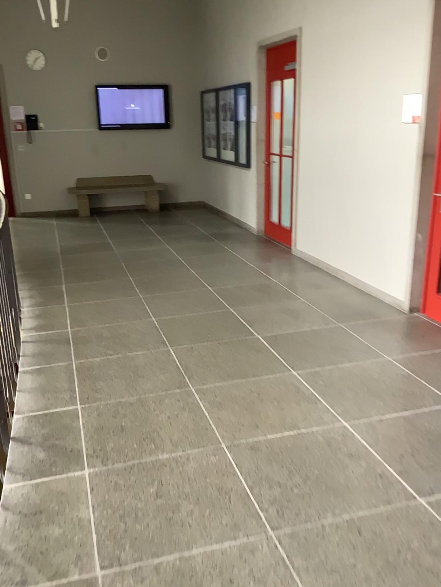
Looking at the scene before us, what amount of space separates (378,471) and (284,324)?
1975 millimetres

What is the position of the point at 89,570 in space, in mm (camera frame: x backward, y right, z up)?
(-2121, -490, -1039)

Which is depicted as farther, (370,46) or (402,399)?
(370,46)

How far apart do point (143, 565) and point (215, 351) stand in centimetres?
206

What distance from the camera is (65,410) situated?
3300 mm

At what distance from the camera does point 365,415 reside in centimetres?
318

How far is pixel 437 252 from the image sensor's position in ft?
14.5

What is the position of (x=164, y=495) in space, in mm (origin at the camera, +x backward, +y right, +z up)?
(-2533, -250, -904)

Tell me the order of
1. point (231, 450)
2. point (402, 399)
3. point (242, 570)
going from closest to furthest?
point (242, 570) < point (231, 450) < point (402, 399)

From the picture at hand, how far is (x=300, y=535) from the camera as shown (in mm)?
2278

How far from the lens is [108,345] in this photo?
4.24 meters

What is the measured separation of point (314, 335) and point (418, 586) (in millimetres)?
2411

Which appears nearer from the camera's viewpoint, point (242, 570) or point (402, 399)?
point (242, 570)

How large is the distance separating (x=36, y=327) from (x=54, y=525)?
2526mm

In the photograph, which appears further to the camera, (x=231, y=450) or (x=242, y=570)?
(x=231, y=450)

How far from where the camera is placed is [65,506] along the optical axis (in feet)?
8.11

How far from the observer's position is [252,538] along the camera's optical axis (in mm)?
2270

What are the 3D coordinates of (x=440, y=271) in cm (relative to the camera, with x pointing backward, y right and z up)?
(-441, 169, 17)

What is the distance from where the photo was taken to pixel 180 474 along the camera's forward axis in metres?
2.68

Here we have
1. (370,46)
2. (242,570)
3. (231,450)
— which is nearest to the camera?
(242,570)

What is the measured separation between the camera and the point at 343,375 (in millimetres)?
3666

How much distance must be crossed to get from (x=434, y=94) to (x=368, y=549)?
3256 mm

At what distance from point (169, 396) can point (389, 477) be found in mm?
1373
